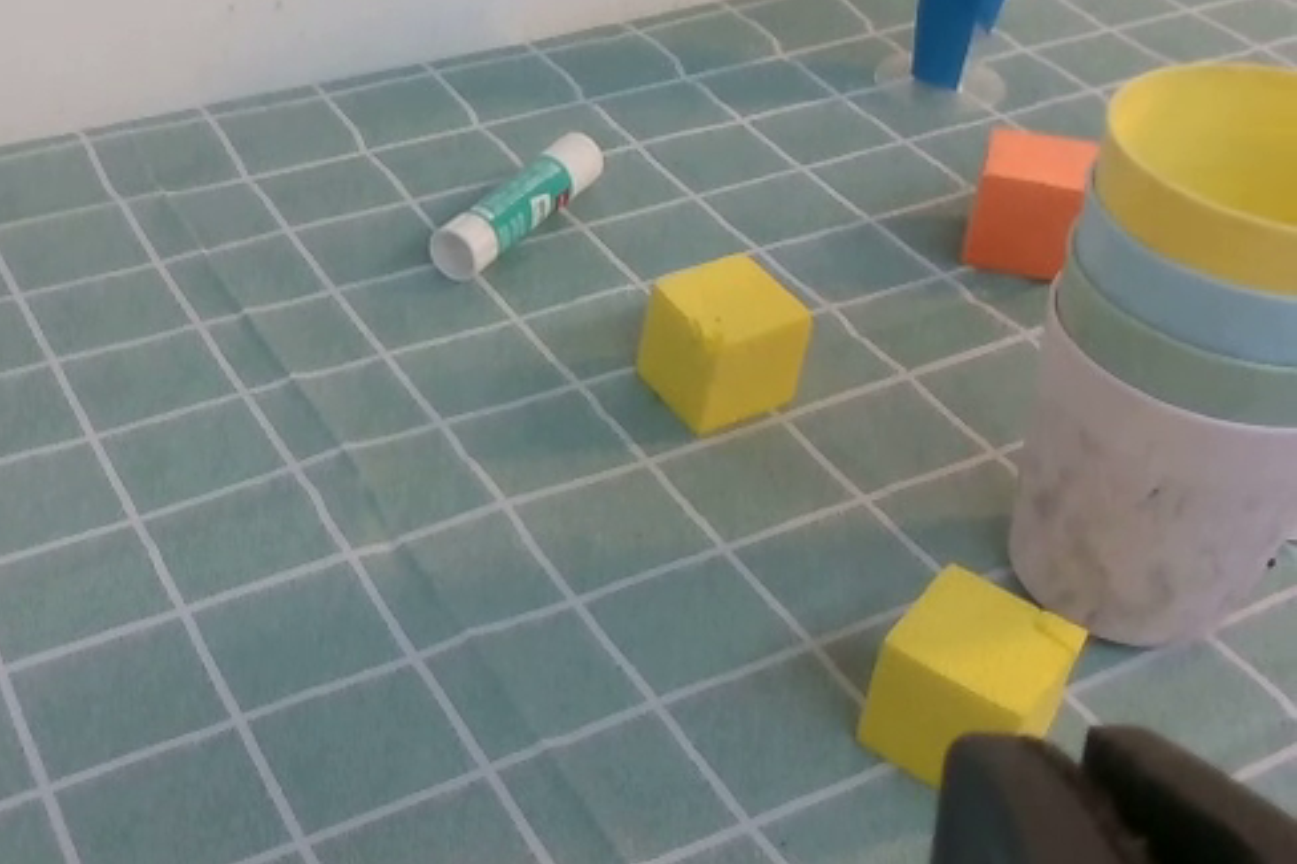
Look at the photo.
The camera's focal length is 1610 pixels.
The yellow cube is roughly 4.4 cm across.
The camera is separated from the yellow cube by 36.5 cm.
